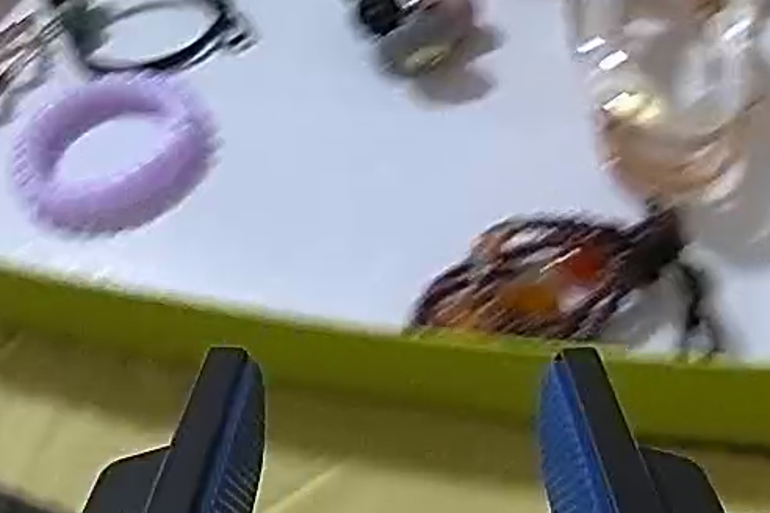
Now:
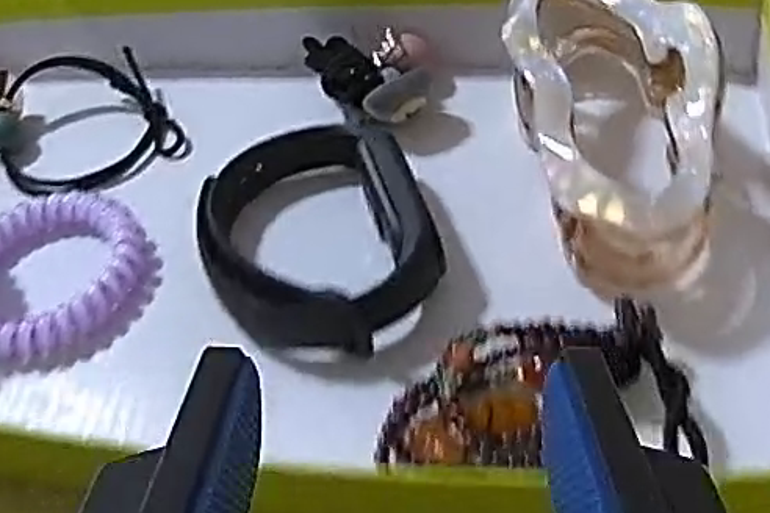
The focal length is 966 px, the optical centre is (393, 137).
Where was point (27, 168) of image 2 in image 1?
[96, 51]
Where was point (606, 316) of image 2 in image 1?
[636, 215]
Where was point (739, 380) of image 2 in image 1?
[759, 289]
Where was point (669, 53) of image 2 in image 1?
out of view
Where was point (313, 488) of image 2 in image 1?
[344, 349]
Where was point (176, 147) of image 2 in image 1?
[241, 38]
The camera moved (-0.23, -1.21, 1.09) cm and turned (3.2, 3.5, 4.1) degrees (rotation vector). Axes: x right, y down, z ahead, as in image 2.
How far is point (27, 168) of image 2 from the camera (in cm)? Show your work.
Match in image 1: (96, 51)
Lens distortion: too large to triangulate
Depth ≈ 27.0 cm
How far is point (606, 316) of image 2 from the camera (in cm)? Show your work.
Match in image 1: (636, 215)
Lens distortion: small
Without the rotation = (636, 215) rotated by (-3.2, -3.5, -4.1) degrees = (582, 253)
Parallax in y = 253 − 316 = -63 px
Pixels from centre = 253 − 137 = 116 px
Depth = (focal length × move down − pixels from centre × move ahead) ÷ parallax = (966 × (-1.21) − 116 × 1.09) ÷ (-63) = (-1168.86 − 126.44) ÷ (-63) = -1295.3 ÷ (-63) = 20.6 cm
